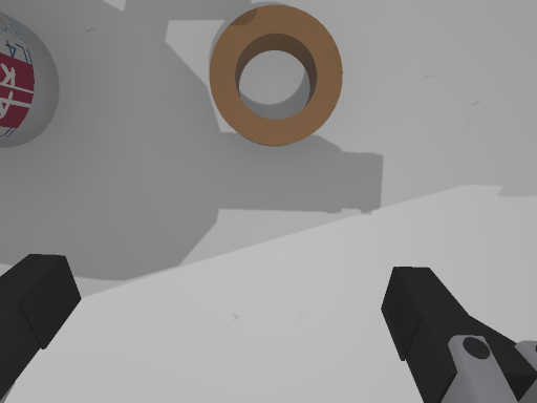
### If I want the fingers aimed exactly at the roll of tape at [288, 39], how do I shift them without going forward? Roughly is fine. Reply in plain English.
The horizontal and vertical correction to target the roll of tape is 18 mm right and 62 mm up.

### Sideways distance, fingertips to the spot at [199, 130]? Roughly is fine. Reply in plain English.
The arm's lateral step to align the jaws with the spot at [199, 130] is 21 mm left.

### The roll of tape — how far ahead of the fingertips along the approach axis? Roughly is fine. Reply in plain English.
In the pointing direction, the distance still to close between the jaws and the roll of tape is 69 mm.

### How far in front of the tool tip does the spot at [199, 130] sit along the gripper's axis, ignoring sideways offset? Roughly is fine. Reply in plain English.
In the gripper's forward direction, the gap from the tips to the spot at [199, 130] measures 71 mm.

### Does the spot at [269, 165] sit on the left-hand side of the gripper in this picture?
No.

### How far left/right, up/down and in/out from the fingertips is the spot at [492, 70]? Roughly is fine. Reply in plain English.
The displacement from the fingertips to the spot at [492, 70] in the end-effector frame is 111 mm right, 49 mm up and 83 mm forward.

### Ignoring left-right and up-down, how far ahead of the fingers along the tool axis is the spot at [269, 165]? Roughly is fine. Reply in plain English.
Along the tool axis, the spot at [269, 165] sits beyond the tool tip by 66 mm.

